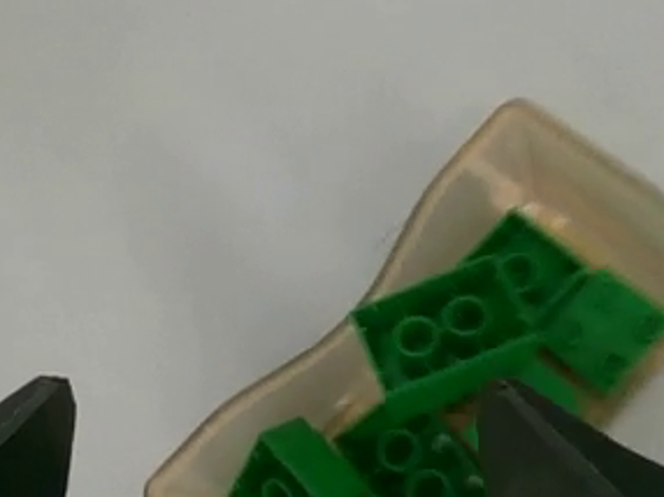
> Which is the more compact object in reality, the green brick at (x=451, y=335) or the dark green lego at (x=607, y=326)?
dark green lego
> Which way should someone move the dark green lego at (x=607, y=326) so it appears centred left-to-right in the photo, with the camera unchanged?
left
> Look at the green brick at (x=451, y=335): is the dark green lego at (x=607, y=326) to its left or its right in the photo?
right
